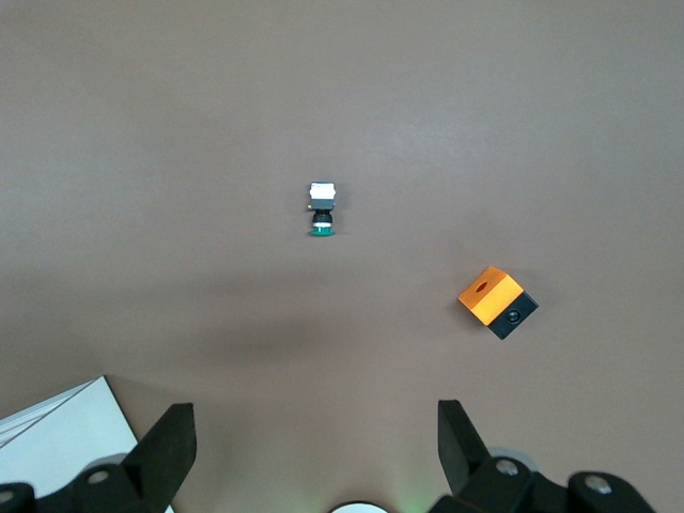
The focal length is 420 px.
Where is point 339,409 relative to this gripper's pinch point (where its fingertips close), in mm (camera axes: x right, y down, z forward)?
(2, 190, 515)

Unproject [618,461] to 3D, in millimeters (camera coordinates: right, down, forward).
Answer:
(457, 339, 683)

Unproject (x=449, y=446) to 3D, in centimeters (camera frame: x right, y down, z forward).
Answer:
(3.5, 6.3, 13.8)

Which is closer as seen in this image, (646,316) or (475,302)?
(475,302)

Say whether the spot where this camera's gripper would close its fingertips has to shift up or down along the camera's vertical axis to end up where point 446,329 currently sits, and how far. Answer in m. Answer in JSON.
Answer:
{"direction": "down", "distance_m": 0.054}

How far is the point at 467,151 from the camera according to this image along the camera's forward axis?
2.009ft

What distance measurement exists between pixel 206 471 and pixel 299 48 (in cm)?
69.6

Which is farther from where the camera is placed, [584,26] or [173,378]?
[173,378]

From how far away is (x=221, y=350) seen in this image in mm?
666

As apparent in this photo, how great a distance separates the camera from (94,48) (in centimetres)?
60.0

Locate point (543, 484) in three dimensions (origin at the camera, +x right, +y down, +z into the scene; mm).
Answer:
(50, 58, 104)

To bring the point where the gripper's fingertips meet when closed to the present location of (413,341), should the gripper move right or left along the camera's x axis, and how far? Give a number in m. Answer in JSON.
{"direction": "right", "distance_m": 0.120}

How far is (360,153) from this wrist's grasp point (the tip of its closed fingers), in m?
0.502

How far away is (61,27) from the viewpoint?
0.597 m

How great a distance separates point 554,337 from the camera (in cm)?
65.4

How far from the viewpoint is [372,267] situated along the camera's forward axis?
64.2cm

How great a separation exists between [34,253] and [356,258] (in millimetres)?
508

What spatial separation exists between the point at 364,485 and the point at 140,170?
62.9 centimetres

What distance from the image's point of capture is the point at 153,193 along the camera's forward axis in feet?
2.070

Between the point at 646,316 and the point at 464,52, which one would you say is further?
the point at 646,316

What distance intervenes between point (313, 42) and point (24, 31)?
42.3 centimetres

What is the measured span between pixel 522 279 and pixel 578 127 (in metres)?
0.238

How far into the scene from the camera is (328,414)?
2.231 feet

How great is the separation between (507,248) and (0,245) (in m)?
0.792

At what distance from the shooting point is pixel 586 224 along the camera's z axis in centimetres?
62.6
